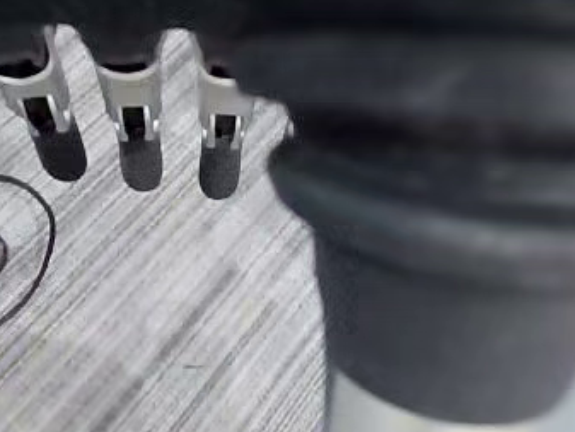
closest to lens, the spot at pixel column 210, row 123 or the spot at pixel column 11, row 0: the spot at pixel column 11, row 0
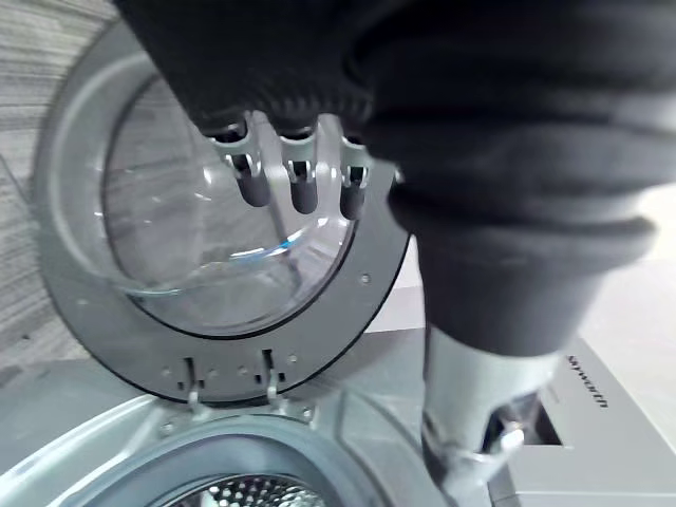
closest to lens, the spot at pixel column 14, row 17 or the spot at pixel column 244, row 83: the spot at pixel column 244, row 83
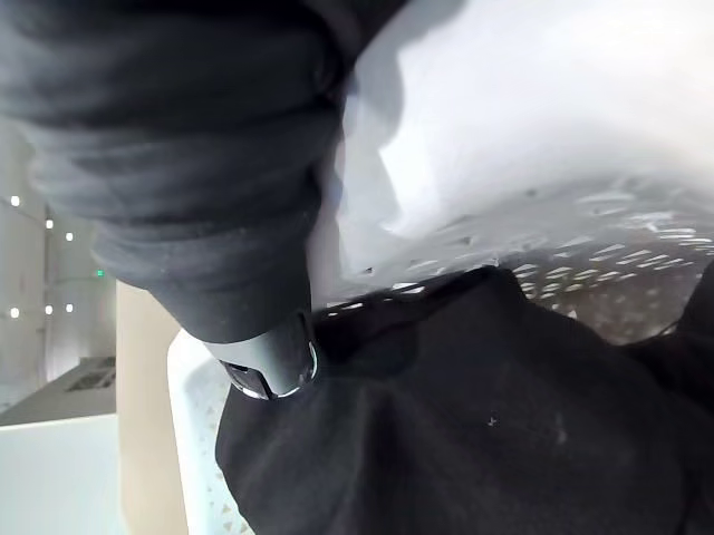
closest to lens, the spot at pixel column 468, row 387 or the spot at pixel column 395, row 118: the spot at pixel column 395, row 118
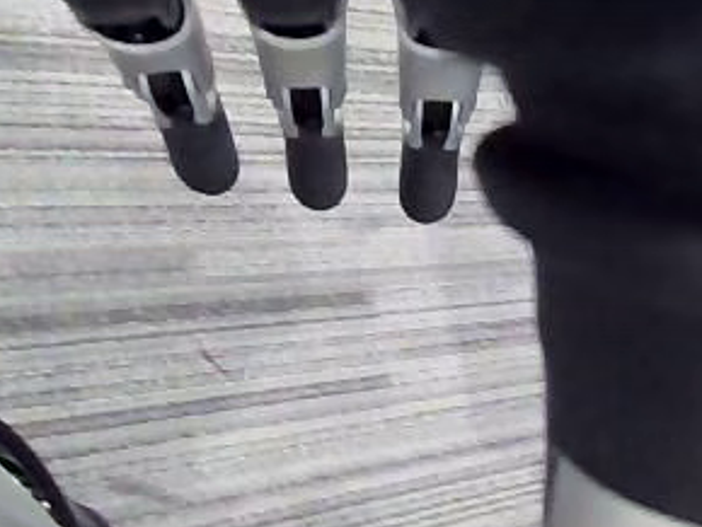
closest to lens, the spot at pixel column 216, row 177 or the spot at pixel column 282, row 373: the spot at pixel column 216, row 177
